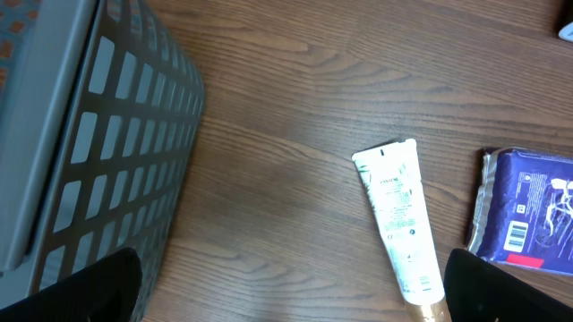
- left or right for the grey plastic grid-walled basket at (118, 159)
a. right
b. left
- b. left
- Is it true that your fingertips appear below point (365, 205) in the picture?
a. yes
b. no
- a. yes
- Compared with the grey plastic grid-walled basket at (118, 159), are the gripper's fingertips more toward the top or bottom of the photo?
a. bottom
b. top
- a. bottom
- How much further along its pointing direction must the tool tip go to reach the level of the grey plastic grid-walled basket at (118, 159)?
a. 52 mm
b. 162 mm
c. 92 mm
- c. 92 mm
